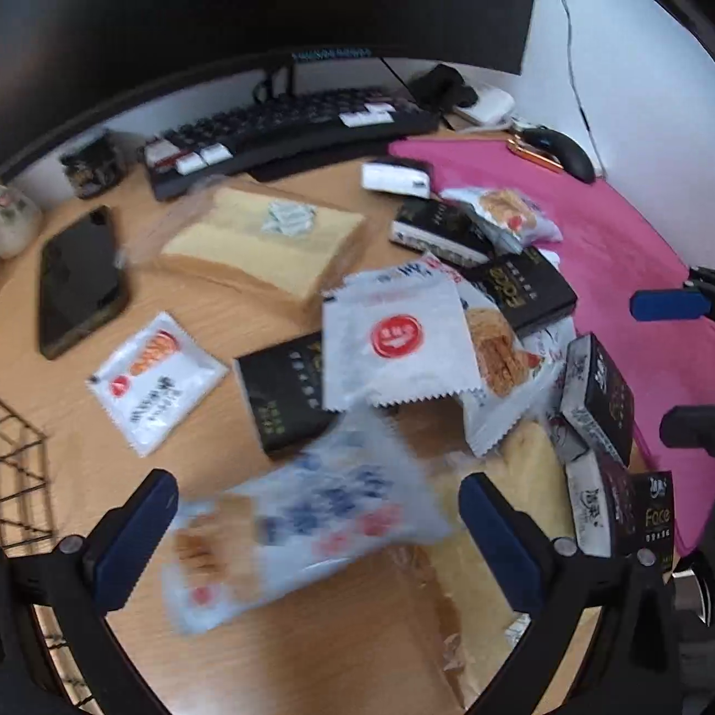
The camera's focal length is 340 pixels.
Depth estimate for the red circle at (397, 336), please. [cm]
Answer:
13.8 centimetres
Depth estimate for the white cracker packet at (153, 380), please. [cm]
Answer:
16.3 centimetres
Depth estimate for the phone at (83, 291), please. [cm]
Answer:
18.9 centimetres
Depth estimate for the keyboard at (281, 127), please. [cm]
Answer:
25.4 centimetres
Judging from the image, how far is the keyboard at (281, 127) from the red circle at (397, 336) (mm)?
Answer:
252 millimetres
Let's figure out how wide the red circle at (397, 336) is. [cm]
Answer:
2.2 centimetres
